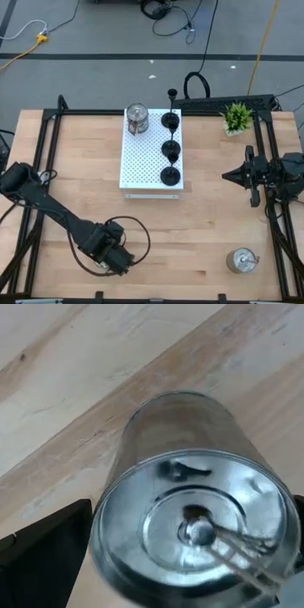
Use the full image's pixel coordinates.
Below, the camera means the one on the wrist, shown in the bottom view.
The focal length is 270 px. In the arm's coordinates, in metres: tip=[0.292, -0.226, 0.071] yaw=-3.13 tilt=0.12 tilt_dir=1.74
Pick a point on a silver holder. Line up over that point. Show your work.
Silver holder: at (193, 498)
Where the gripper would land: (186, 506)
Error right in the picture ≈ 0.001 m
Error up in the picture ≈ 0.012 m
Picture right, in the arm's axes = (cos(yaw), sin(yaw)) = (cos(-3.13), sin(-3.13)) = (-1.000, -0.012)
Picture up, in the arm's axes = (-sin(yaw), cos(yaw)) = (0.012, -1.000)
Move = error right · picture right + error up · picture up = 0.001 · (-1.000, -0.012) + 0.012 · (0.012, -1.000) = (-0.001, -0.012) m
New position = tip + move = (0.292, -0.226) + (-0.001, -0.012) = (0.291, -0.238) m
Distance to move = √((-0.001)² + (-0.012)²) = 0.012 m
Lined up to begin with (within 0.02 m)? 0.012 < 0.02, so yes
